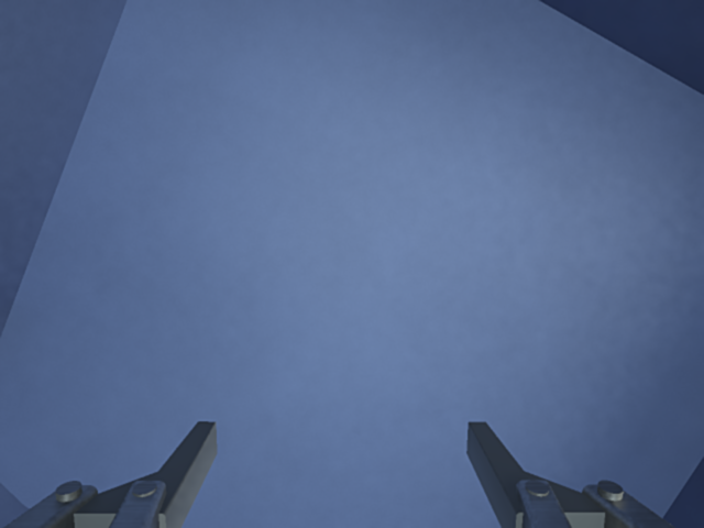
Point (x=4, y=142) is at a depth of 5 inches.
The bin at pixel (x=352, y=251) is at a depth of 7 inches.
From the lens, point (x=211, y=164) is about 7 inches away.
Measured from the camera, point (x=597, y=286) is 7 inches away.
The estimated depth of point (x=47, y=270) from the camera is 7 inches.
